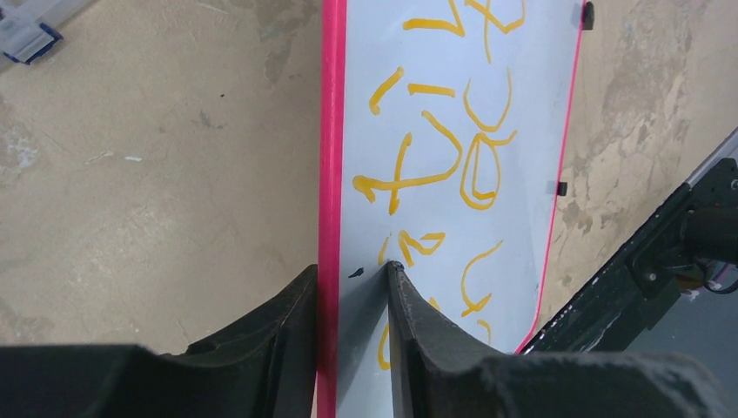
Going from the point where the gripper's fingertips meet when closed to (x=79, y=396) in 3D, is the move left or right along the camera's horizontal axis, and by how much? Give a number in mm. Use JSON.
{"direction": "left", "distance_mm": 18}

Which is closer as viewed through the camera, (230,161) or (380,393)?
(380,393)

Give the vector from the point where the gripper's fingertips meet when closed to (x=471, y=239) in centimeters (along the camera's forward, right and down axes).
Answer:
(4.6, 5.8, -1.0)

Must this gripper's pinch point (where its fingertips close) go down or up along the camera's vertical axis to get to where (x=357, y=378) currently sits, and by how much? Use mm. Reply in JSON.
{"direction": "down", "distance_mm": 36}

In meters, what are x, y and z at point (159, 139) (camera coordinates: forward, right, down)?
(0.251, -0.146, -0.049)

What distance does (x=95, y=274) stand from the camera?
252mm

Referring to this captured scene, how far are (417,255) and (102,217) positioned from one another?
0.723 feet

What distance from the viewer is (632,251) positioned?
433mm

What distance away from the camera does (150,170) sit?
25.3cm

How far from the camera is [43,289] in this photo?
9.57 inches

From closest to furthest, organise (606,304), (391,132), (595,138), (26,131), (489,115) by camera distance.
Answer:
(391,132)
(489,115)
(26,131)
(595,138)
(606,304)

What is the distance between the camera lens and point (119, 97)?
0.24 metres

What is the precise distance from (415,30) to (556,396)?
5.02 inches

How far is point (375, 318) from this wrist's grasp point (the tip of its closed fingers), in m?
0.02

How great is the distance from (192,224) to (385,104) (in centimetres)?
20.1

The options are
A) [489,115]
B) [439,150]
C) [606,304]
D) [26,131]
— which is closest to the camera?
[439,150]

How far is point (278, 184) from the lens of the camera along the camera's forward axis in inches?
11.19

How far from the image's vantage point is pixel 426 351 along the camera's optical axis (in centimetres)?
7.2

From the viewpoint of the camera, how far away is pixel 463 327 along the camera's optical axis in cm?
20.5

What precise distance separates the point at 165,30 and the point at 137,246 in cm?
14.6

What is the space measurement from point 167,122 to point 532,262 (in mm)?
274

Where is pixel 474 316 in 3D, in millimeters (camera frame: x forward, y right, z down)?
(215, 58, 60)

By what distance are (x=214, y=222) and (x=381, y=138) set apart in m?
0.19

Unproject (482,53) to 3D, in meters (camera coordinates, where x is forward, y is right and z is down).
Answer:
(0.172, 0.050, -0.073)

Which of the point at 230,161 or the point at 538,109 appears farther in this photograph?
the point at 230,161

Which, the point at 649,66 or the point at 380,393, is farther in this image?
the point at 649,66

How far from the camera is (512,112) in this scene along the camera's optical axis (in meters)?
0.21
